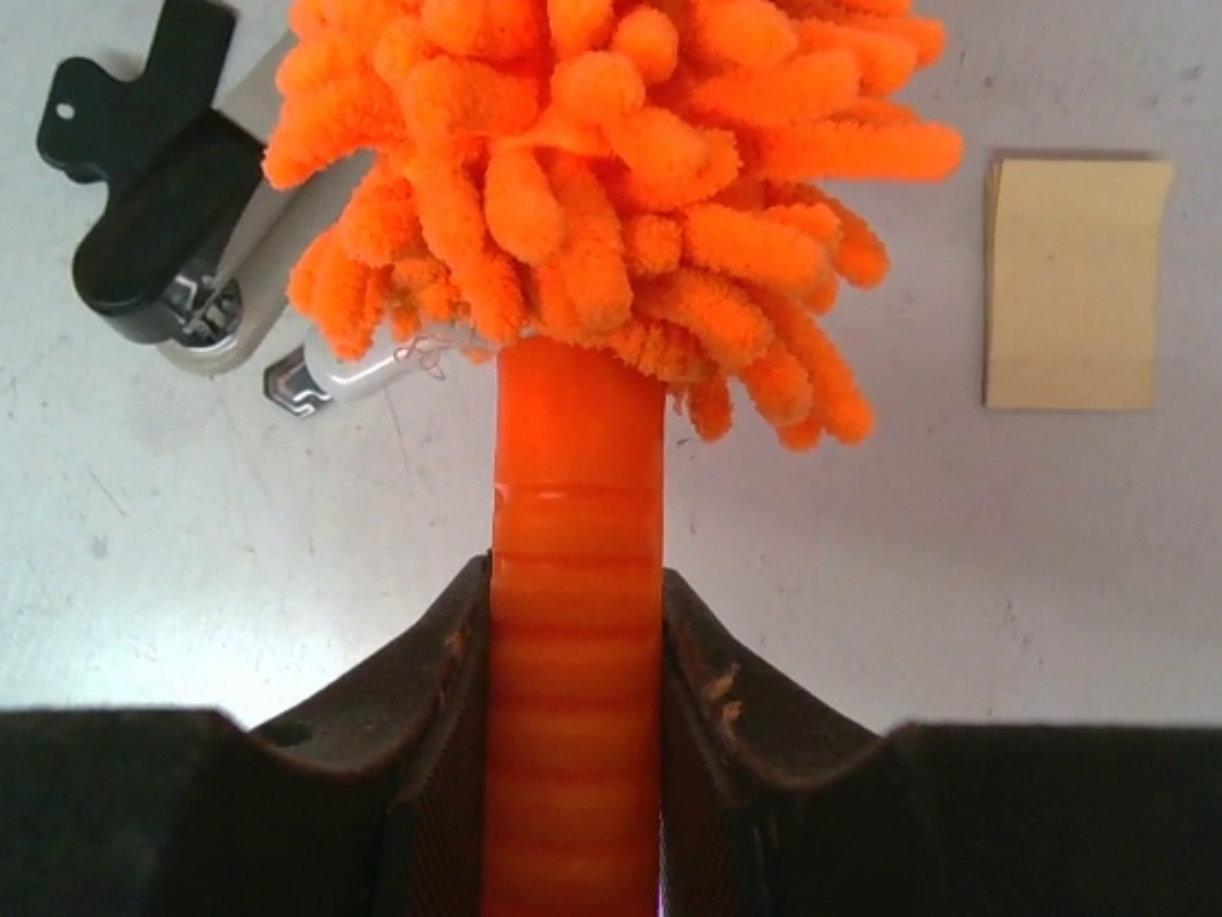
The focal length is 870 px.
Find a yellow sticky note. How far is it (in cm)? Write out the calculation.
Location: (1078, 223)
Edges: (1073, 410), (1082, 160)
Apparent size = √((1082 − 1073)² + (410 − 160)²) = 250 px
True size ≈ 7.6 cm
Depth = focal length × true size / apparent size = 870 × 7.6 / 250 = 26.4 cm
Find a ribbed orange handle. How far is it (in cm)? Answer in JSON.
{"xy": [579, 465], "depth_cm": 11.6}
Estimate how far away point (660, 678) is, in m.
0.11
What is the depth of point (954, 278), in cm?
27.5
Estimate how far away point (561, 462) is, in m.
0.12
